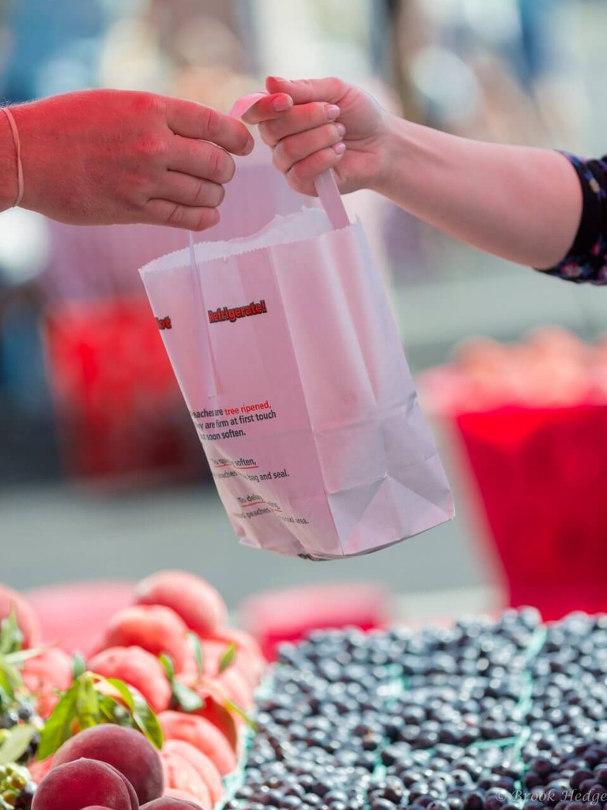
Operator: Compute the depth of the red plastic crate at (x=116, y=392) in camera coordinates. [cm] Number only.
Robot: 350
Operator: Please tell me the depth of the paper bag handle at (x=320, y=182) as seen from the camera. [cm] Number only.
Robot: 103
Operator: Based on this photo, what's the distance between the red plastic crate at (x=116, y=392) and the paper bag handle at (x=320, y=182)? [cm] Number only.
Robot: 251
